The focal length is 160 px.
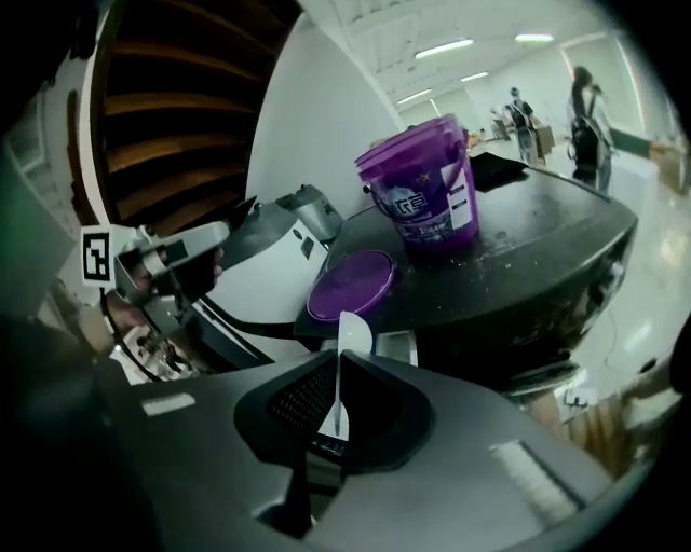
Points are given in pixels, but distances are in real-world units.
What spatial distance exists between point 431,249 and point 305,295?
41.8 centimetres

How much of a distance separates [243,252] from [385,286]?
0.404m

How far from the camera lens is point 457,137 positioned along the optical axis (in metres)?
0.127

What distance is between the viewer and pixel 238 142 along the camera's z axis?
1039 mm

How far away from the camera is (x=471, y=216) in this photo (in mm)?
187

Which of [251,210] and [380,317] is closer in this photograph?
[380,317]

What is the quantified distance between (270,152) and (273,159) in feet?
0.224

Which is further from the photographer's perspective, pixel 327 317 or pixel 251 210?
pixel 251 210

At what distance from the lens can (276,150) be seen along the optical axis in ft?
4.037

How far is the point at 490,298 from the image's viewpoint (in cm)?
13.2

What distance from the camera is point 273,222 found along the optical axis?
20.69 inches

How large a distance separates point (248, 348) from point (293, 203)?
883 mm

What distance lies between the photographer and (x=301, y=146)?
47.40 inches

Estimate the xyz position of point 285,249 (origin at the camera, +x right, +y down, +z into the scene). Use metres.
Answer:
(-0.186, -0.070, 0.515)

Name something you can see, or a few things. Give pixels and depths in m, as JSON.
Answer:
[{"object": "scoop", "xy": [352, 332], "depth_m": 0.125}]

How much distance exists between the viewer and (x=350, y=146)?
3.883 feet

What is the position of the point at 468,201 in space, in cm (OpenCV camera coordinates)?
(16.4, -9.1, 17.3)

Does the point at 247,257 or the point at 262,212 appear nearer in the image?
the point at 247,257
